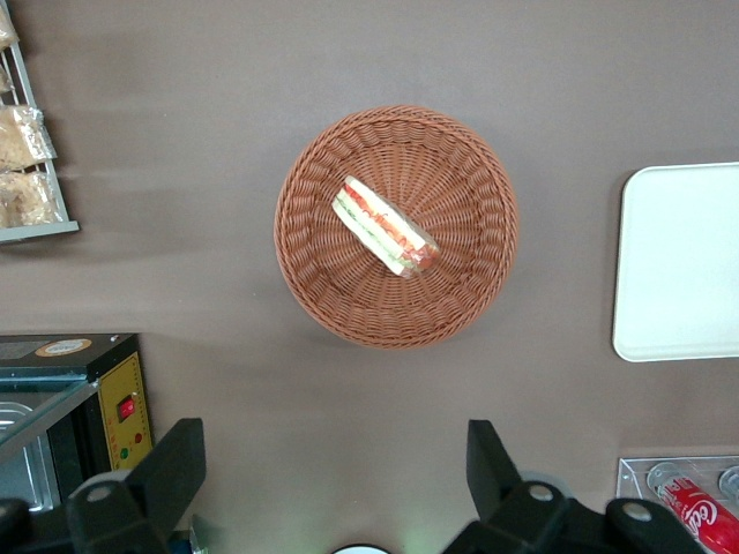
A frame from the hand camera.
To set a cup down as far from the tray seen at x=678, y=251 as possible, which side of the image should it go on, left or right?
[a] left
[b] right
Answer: a
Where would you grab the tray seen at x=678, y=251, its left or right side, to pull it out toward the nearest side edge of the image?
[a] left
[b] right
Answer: b
